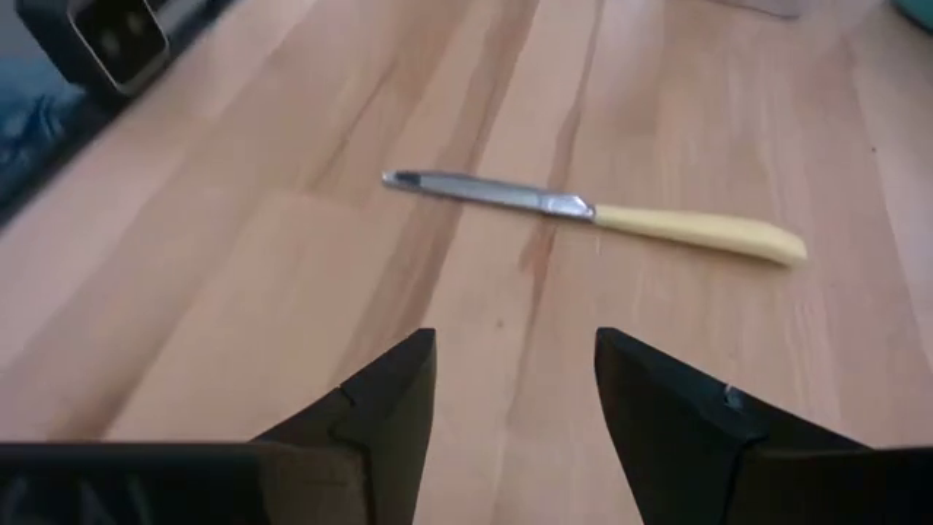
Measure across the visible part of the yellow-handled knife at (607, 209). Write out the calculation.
Actual span ≈ 20.7 cm
Endpoints: (405, 170), (806, 249)
Span in pixels = √((806 - 405)² + (249 - 170)²) = 409 px
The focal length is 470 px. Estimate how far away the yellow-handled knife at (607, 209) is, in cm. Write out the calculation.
Depth = focal length × actual span / span in pixels = 470 × 20.7 / 409 = 23.8 cm
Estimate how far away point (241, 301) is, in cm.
19.5
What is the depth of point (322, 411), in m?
0.066
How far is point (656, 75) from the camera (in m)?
0.307
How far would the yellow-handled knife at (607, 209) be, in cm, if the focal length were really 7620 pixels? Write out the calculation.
Depth = focal length × actual span / span in pixels = 7620 × 20.7 / 409 = 385.7 cm
